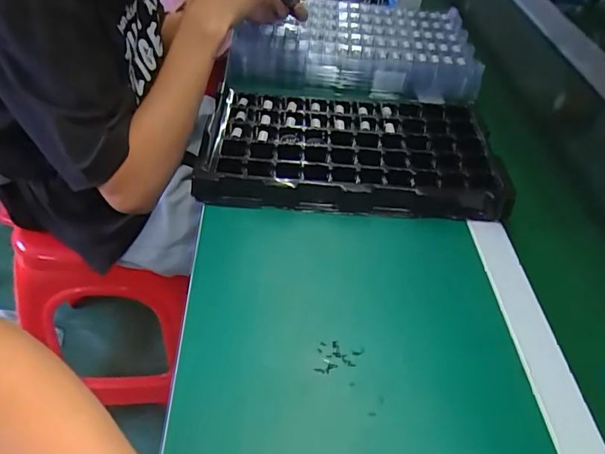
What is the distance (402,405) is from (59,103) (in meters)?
0.45

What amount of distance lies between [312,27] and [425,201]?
0.37m

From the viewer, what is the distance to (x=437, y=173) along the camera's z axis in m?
0.57

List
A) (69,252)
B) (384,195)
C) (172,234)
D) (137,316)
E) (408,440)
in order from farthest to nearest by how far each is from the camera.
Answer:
(137,316)
(69,252)
(172,234)
(384,195)
(408,440)

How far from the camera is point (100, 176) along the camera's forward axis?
1.834 ft

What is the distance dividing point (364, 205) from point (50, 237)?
1.718ft

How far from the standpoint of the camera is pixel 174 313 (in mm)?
862

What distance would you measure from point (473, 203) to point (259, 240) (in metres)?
0.24

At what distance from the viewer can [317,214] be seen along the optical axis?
546mm

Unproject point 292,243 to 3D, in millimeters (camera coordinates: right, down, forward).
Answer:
(-11, 17, 533)

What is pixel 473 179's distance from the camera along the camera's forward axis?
566 mm

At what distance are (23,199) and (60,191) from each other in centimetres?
9.2

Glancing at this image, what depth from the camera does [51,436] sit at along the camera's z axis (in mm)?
268

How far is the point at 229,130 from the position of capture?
24.08 inches

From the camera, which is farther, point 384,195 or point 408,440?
point 384,195

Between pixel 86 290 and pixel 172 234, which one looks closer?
pixel 172 234

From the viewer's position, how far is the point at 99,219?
0.70 m

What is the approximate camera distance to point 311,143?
60.6 centimetres

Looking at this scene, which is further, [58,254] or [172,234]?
[58,254]

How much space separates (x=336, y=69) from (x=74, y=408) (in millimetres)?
561

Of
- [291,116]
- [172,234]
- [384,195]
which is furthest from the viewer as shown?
[172,234]

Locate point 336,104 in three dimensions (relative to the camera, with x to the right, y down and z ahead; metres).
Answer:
(0.046, -0.164, 0.664)

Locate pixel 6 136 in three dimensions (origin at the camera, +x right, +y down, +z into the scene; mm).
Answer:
(-369, -113, 625)
